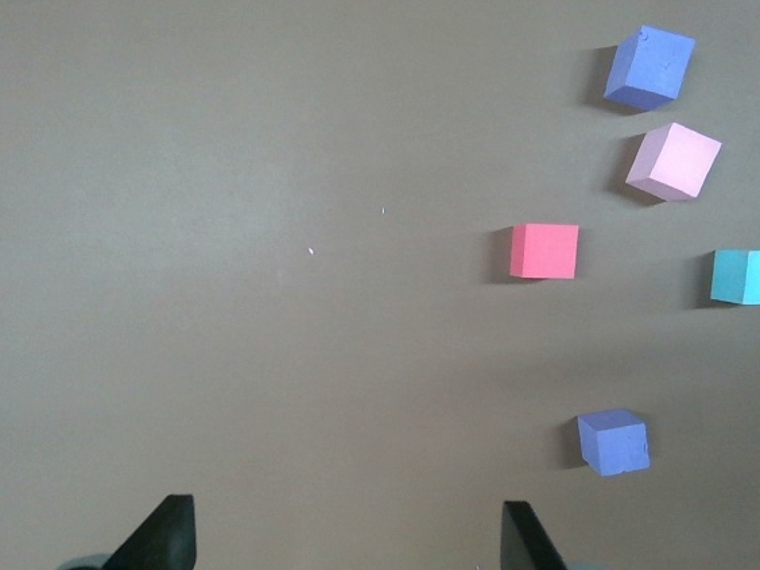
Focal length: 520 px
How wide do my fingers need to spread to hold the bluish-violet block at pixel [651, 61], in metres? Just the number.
0.077
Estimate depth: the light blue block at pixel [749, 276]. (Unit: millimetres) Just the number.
592
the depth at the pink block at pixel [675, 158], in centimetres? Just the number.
56.9
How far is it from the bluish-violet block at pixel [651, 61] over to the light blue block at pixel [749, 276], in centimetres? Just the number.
26.6
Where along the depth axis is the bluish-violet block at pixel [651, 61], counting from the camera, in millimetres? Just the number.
555
